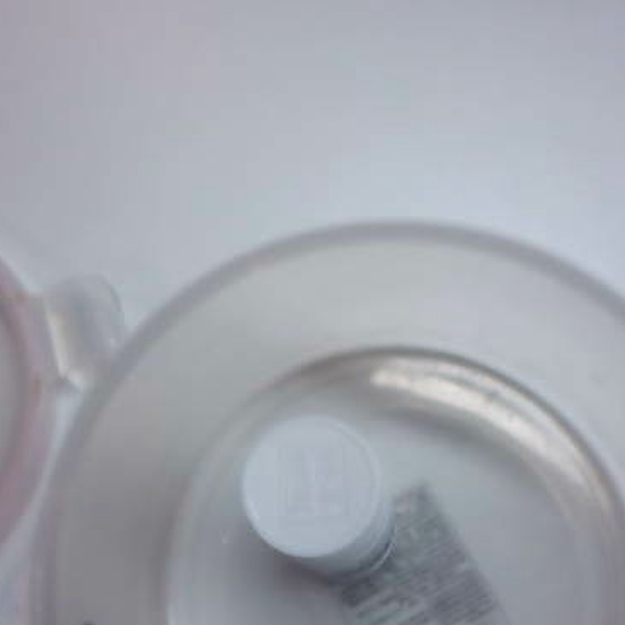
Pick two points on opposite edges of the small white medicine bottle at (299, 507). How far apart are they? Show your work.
Physical size: about 3.1 cm
Edge pixels: (252, 528), (380, 472)
Apparent size = sqrt((380 - 252)^2 + (528 - 472)^2) = 140 px
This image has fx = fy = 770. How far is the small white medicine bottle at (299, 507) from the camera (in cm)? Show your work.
Depth = focal length * physical size / apparent size = 770 * 3.1 / 140 = 17.1 cm
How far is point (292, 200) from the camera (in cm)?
27.6
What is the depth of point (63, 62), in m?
0.316
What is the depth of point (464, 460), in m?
0.233
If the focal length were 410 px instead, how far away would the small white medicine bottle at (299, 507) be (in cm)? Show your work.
Depth = focal length * physical size / apparent size = 410 * 3.1 / 140 = 9.1 cm
